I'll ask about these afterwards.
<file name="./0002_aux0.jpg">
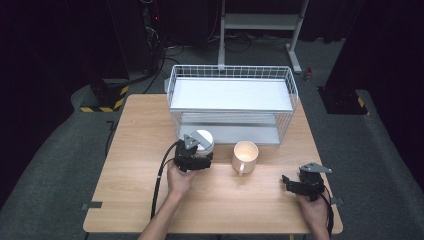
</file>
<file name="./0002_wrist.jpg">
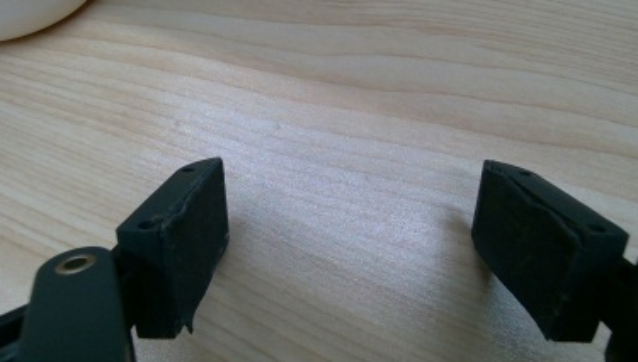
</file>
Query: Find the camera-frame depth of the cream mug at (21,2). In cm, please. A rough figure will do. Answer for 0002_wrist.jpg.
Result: 13 cm
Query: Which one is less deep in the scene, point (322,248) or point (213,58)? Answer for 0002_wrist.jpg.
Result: Point (322,248)
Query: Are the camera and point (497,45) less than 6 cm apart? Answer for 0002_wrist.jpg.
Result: No
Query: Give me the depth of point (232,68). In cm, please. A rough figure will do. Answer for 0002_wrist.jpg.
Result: 13 cm
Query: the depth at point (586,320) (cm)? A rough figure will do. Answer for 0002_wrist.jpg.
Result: 7 cm
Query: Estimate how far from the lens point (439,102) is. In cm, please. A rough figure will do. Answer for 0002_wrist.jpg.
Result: 13 cm
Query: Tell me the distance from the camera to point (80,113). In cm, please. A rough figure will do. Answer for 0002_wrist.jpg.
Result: 13 cm
